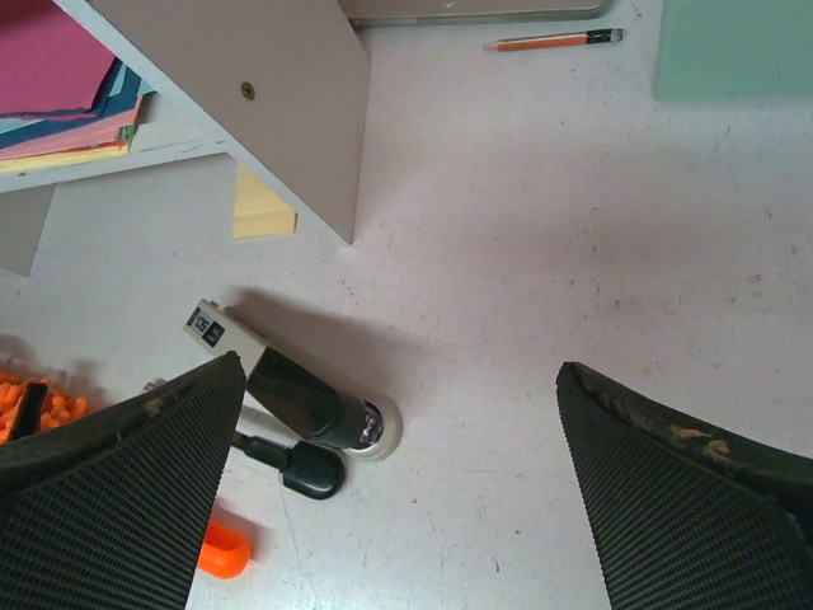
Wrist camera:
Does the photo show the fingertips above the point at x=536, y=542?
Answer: yes
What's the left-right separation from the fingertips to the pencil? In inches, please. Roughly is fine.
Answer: right: 4 inches
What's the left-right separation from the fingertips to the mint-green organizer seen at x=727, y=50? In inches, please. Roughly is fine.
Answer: right: 6 inches
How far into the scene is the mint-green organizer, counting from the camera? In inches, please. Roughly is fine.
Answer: 9 inches
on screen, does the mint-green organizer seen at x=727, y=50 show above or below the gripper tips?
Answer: above
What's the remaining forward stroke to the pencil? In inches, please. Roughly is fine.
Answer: 9 inches
